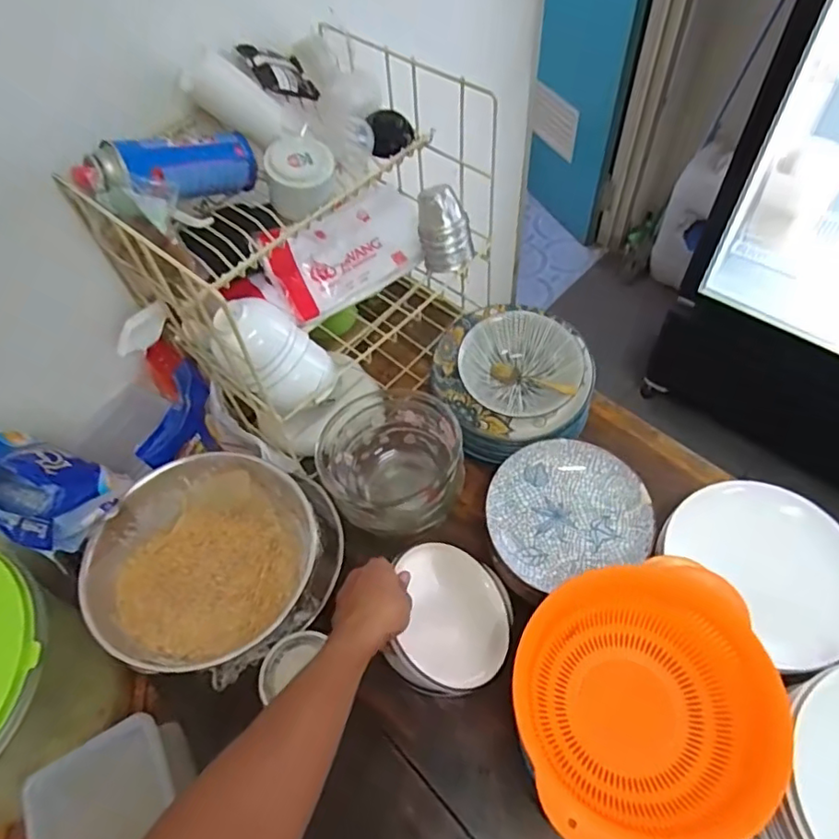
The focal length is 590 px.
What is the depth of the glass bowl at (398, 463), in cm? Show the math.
Edges: (314, 462), (464, 462)
Physical span ~ 19.3 cm
Span in the image = 464 - 314 = 150 px
Depth = focal length * physical span / span in the image = 590 * 19.3 / 150 = 75.9 cm
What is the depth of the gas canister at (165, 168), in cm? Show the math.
Edges: (71, 175), (257, 163)
Physical span ~ 20.9 cm
Span in the image = sqrt((257 - 71)**2 + (175 - 163)**2) = 186 px
Depth = focal length * physical span / span in the image = 590 * 20.9 / 186 = 66.3 cm
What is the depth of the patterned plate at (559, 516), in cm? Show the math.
Edges: (485, 518), (655, 518)
Physical span ~ 21.3 cm
Span in the image = 655 - 485 = 170 px
Depth = focal length * physical span / span in the image = 590 * 21.3 / 170 = 73.9 cm
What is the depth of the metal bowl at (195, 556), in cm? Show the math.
Edges: (78, 571), (339, 571)
Physical span ~ 30.4 cm
Span in the image = 339 - 78 = 261 px
Depth = focal length * physical span / span in the image = 590 * 30.4 / 261 = 68.7 cm
